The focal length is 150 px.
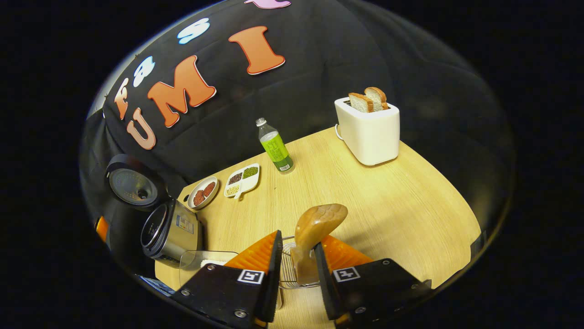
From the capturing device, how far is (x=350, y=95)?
1.129 ft

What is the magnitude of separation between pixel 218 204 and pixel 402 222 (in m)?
0.577

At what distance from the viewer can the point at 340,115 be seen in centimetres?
41.9

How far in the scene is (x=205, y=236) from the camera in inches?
14.70

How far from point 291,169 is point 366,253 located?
35.9 centimetres

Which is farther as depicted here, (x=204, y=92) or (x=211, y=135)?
(x=211, y=135)

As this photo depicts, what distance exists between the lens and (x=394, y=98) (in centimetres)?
51.4

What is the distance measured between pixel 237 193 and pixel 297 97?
485mm

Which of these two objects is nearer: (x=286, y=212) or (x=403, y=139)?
(x=286, y=212)

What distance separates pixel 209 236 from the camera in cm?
37.2

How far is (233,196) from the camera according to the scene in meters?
0.499

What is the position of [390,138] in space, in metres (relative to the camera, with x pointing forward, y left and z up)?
(0.290, -0.234, 0.079)

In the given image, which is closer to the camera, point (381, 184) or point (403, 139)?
point (381, 184)

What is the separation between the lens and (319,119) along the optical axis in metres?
0.611

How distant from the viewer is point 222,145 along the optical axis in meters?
0.654

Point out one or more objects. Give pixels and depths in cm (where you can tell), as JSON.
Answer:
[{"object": "wooden spoon", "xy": [317, 224], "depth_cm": 10.5}, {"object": "clear container", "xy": [200, 261]}, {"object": "table", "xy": [387, 196], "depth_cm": 27.4}, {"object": "chopstick holder", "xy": [286, 270], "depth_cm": 21.7}]

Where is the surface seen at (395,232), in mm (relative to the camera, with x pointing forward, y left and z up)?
(202, -194, -140)

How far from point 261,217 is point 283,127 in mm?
442
